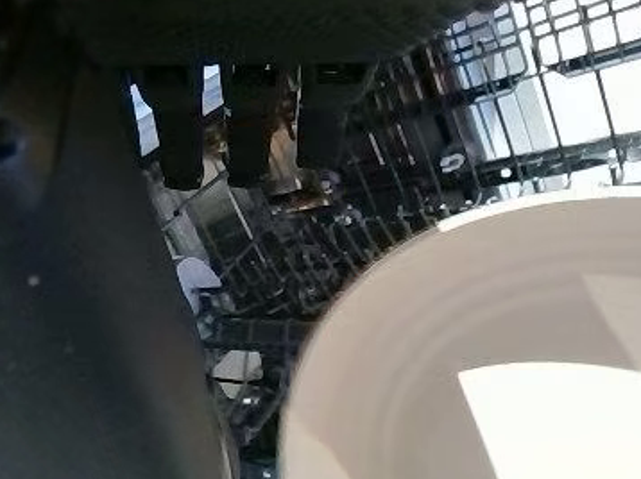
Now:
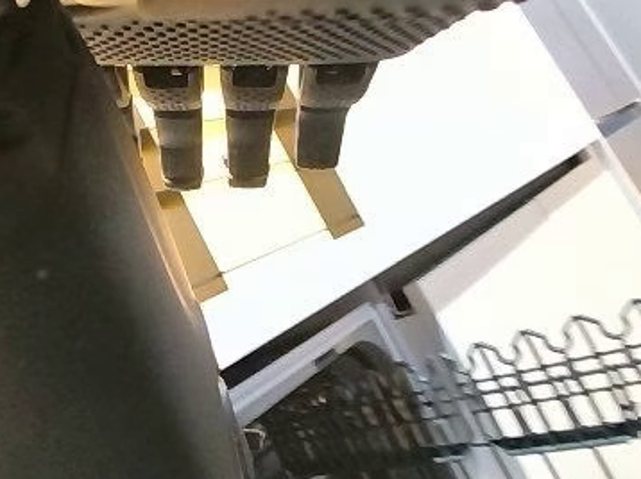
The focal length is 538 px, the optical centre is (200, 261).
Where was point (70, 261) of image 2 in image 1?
on the gripper
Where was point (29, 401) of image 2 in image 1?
on the gripper
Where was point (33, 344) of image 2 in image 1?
on the gripper
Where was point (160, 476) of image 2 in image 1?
on the gripper
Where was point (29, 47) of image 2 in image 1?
on the gripper
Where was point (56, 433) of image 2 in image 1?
on the gripper
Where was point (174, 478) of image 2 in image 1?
on the gripper
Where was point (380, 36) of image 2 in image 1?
on the gripper
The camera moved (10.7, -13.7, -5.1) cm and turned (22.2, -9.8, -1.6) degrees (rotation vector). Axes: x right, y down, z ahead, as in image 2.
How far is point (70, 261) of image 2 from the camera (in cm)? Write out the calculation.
In image 1: it moves with the camera, so can't triangulate
Depth by eye ≈ 5.9 cm
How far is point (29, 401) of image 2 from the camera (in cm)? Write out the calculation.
In image 1: it moves with the camera, so can't triangulate
Depth by eye ≈ 6.4 cm
